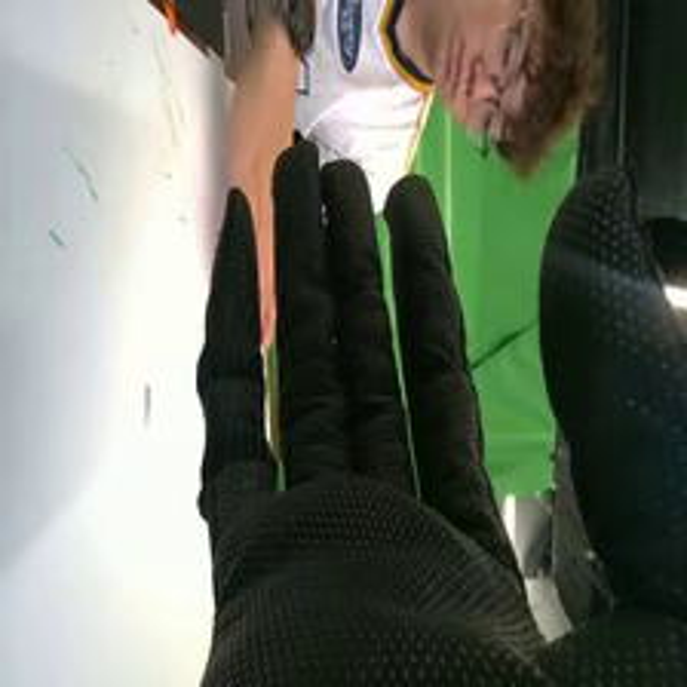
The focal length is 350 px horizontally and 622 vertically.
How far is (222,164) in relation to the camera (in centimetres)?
34.9

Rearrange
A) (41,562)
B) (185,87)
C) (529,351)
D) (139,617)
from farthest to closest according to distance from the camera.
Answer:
(529,351), (185,87), (139,617), (41,562)

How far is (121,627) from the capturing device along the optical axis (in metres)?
0.188

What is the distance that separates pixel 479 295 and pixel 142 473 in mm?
1292

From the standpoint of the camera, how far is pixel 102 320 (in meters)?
0.185

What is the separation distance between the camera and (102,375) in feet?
0.603

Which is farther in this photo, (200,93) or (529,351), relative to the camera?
(529,351)

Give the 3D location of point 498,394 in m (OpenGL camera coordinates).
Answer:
(0.602, -0.119, -1.374)

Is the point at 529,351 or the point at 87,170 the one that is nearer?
the point at 87,170

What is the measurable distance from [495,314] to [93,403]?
53.40 inches

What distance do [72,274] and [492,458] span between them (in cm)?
146.2

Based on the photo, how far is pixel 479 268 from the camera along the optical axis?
1312mm

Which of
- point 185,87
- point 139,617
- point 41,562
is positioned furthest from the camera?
point 185,87

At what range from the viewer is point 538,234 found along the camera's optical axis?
1279 millimetres

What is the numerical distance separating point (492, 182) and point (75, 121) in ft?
4.280

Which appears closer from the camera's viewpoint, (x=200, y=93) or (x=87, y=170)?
(x=87, y=170)

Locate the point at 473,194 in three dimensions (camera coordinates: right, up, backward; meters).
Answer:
(0.467, 0.303, -1.272)

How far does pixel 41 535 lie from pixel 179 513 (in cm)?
10.3

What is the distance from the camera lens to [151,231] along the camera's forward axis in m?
0.230

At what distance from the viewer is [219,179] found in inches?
13.32

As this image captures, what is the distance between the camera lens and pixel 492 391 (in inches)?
54.00

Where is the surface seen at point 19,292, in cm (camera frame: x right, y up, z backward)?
(-13.5, 1.1, -14.2)

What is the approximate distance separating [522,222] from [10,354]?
4.609ft
